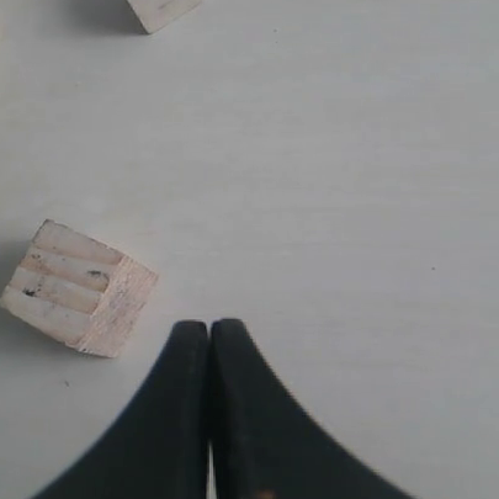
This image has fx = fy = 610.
* **the smallest pale cube seen at x=75, y=288 width (real):** 67 mm
* **depth at the smallest pale cube seen at x=75, y=288:** 291 mm
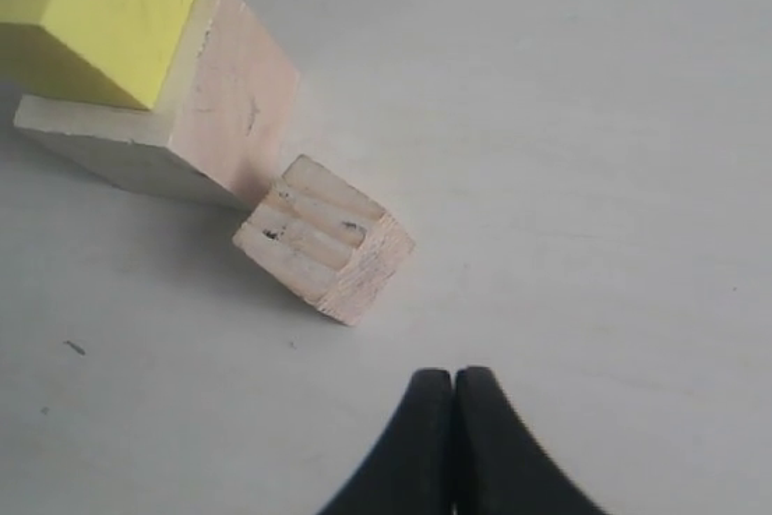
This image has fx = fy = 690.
* **depth at the big pale block seen at x=205, y=147:** 300 mm
